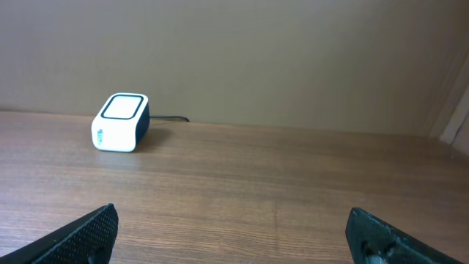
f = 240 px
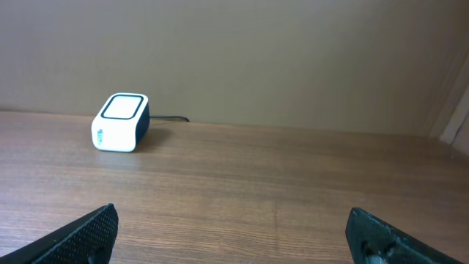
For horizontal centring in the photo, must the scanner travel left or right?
right
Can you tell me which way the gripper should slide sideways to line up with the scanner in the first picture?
left
